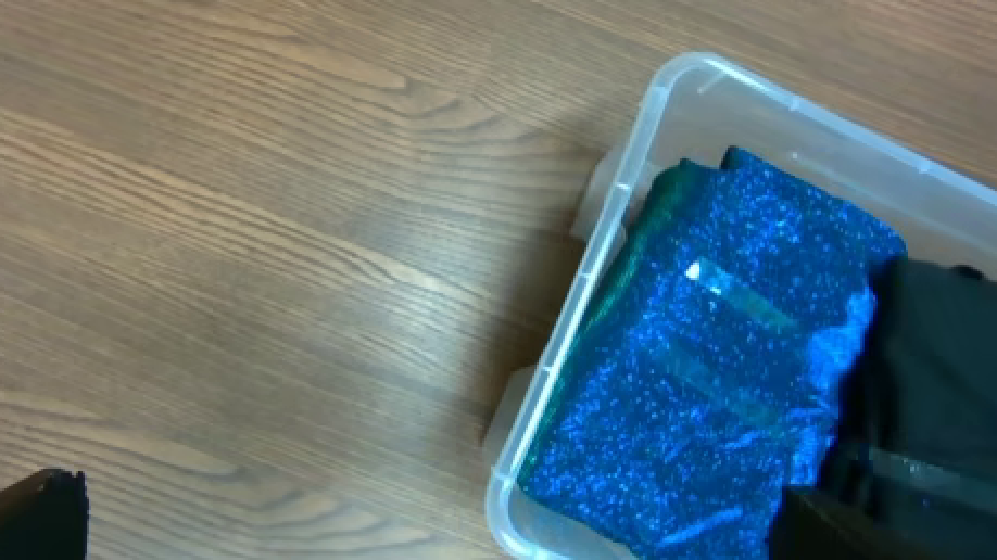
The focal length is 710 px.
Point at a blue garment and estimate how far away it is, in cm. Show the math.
Position in the image: (689, 422)
Opposite edges: (626, 543), (807, 182)
Size in pixels = sqrt((807 - 626)^2 + (543 - 182)^2) = 404 px
Physical size ≈ 21.1 cm
Depth = focal length * physical size / size in pixels = 710 * 21.1 / 404 = 37.1 cm
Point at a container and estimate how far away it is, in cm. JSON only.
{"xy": [713, 109], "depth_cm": 39.5}
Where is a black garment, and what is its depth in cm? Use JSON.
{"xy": [978, 391], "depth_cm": 36.0}
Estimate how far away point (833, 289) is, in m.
0.367
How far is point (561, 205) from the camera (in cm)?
49.6
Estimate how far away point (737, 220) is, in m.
0.364
